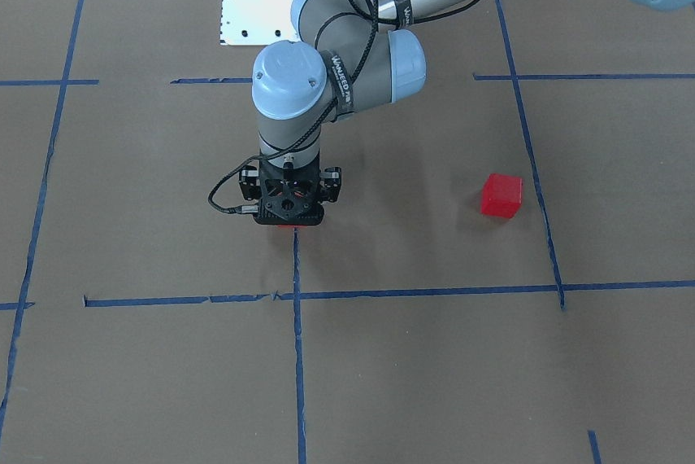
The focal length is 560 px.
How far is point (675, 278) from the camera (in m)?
0.876
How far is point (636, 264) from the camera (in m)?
0.881
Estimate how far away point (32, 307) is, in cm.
81.3
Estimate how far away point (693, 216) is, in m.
0.921
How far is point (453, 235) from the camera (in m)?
0.886
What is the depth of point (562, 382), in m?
0.801
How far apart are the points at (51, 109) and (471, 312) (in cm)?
76.8
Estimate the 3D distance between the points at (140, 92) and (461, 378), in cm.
70.6
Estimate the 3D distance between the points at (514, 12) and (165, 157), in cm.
71.3
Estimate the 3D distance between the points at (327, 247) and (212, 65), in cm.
40.7
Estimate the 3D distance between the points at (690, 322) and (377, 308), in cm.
47.3
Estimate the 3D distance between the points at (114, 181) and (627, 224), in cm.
83.4
